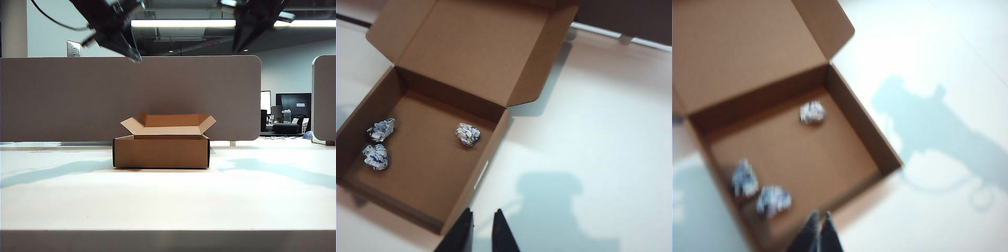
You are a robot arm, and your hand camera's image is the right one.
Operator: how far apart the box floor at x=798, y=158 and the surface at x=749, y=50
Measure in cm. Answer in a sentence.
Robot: The box floor at x=798, y=158 and the surface at x=749, y=50 are 16.0 centimeters apart.
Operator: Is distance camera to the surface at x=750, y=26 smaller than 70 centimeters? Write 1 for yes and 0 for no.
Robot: 1
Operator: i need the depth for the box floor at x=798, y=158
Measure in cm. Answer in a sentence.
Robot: The box floor at x=798, y=158 appears at a camera distance of 34.5 centimeters.
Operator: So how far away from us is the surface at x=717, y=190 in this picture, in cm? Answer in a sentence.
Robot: The camera is separated from the surface at x=717, y=190 by 30.7 centimeters.
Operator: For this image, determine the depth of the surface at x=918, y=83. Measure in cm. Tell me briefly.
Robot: The scene depth at the surface at x=918, y=83 is 45.1 centimeters.
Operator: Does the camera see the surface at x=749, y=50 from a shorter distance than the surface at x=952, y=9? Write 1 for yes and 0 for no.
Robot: 1
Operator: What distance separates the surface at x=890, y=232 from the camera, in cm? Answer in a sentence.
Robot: The distance from the camera to the surface at x=890, y=232 is 33.9 centimeters.
